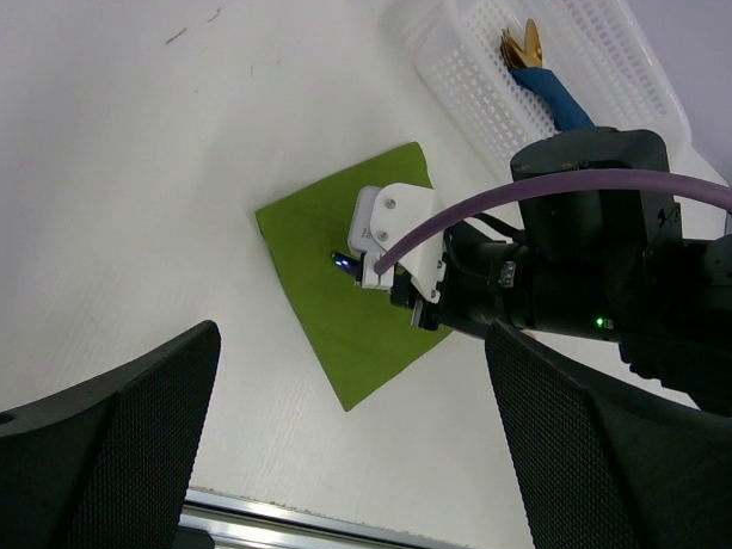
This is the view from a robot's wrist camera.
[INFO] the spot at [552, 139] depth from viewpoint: 24.6 centimetres
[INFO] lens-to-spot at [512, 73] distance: 57.5 centimetres
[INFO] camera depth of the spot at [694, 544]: 6.5 centimetres
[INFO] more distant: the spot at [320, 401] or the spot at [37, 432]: the spot at [320, 401]
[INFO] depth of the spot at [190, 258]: 36.6 centimetres
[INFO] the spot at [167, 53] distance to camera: 37.2 centimetres
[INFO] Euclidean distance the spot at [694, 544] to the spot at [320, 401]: 36.3 centimetres
